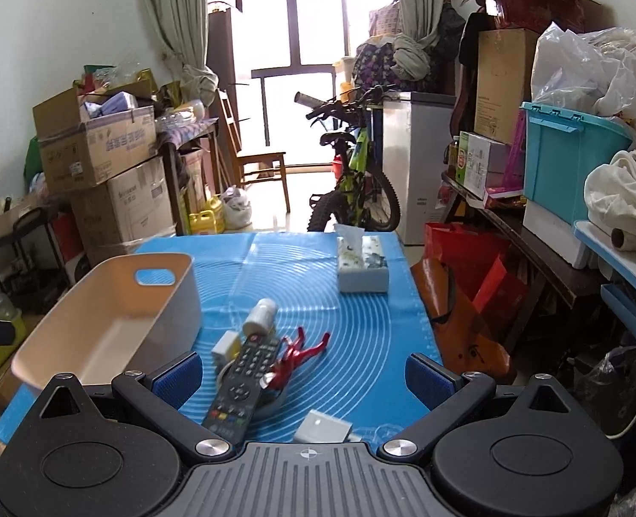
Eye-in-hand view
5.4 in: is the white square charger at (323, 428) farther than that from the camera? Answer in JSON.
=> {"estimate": true}
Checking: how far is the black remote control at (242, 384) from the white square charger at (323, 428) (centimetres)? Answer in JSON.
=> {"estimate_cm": 10.8}
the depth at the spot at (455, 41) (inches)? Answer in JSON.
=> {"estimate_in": 61.2}
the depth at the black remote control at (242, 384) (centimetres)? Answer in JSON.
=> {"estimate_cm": 34.3}
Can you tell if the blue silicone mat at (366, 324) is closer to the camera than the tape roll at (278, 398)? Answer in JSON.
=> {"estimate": false}
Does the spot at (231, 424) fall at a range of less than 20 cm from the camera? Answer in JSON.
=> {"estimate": false}
